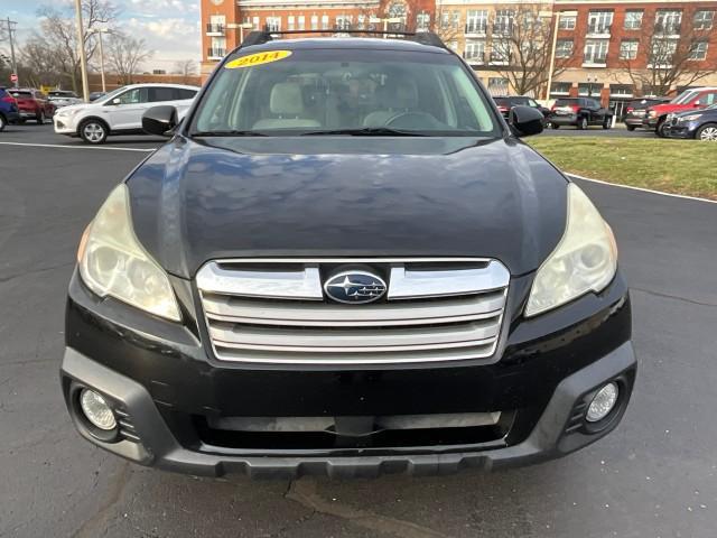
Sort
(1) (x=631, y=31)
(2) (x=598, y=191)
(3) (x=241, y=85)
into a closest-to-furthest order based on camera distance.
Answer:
(3) (x=241, y=85)
(2) (x=598, y=191)
(1) (x=631, y=31)

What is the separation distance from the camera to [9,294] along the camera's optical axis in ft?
14.2

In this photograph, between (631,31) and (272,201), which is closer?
(272,201)

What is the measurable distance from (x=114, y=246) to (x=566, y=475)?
6.21 feet

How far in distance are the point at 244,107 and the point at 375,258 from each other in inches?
70.6

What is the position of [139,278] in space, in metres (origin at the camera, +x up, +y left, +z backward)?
(-0.03, 0.67, -1.83)

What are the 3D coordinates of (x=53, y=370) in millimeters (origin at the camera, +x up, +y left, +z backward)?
(-539, 1623, -3195)

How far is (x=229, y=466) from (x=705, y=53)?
2728 inches

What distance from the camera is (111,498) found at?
7.32 ft

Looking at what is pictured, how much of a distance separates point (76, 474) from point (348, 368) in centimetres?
137

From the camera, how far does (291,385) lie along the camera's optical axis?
1699 mm

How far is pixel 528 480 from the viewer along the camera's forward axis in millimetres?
2355

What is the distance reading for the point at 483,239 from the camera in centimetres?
182

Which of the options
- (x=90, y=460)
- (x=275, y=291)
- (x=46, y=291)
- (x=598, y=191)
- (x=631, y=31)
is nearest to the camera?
(x=275, y=291)

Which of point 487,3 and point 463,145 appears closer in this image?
point 463,145

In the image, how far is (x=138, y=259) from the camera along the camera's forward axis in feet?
6.07

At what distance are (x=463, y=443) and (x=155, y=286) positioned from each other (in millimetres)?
1042

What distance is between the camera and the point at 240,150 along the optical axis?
99.4 inches

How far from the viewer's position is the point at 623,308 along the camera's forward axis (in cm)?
198

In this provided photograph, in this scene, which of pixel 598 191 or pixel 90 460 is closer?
pixel 90 460

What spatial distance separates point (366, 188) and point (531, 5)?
64215 mm

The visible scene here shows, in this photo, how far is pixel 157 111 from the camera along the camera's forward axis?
3611mm

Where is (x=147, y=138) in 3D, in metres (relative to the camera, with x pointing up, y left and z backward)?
(4.14, 6.69, -19.05)
